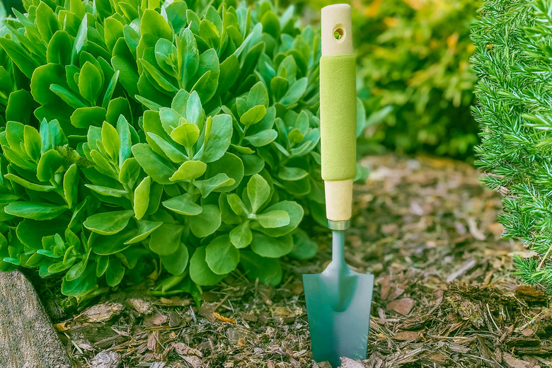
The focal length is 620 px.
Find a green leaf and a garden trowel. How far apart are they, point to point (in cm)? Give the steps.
Green leaf: at (35, 210), depth ~ 50.3 cm
Garden trowel: at (340, 171), depth ~ 51.5 cm
Offset in the image plane ~ 24.9 cm
Depth offset = 51.5 - 50.3 = 1.2 cm
Total distance = sqrt(offset in the image plane**2 + depth offset**2) = sqrt(24.9**2 + 1.2**2) = 24.9 cm
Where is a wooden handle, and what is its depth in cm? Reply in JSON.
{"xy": [335, 48], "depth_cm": 49.9}
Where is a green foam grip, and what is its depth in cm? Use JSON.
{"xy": [338, 117], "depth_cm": 50.6}
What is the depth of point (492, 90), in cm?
51.3
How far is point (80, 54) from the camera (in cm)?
52.0
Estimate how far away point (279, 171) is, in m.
0.597
